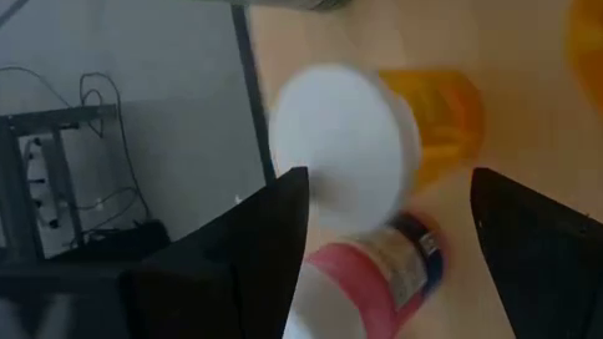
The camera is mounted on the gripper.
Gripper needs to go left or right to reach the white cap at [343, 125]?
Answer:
To line up with the white cap at [343, 125], the gripper must shift left.
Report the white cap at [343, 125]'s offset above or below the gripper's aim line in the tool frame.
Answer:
Seen from the wrist camera, the white cap at [343, 125] sits off the gripper axis vertically, at 2.1 centimeters up.
